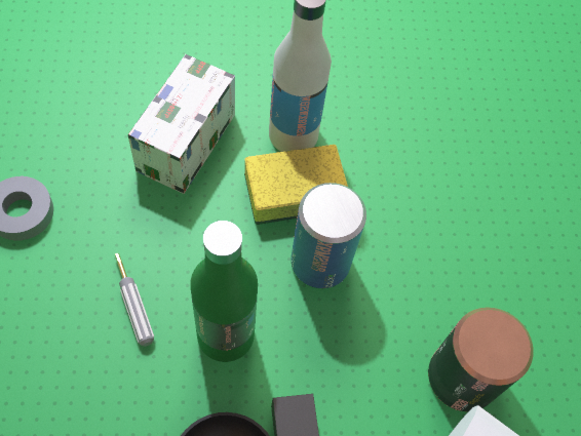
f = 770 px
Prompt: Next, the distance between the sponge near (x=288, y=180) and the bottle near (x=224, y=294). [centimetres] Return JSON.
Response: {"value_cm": 23.5}

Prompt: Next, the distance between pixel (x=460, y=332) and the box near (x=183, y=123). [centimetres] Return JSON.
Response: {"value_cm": 36.3}

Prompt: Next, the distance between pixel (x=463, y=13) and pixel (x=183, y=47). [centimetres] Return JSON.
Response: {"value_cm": 37.5}

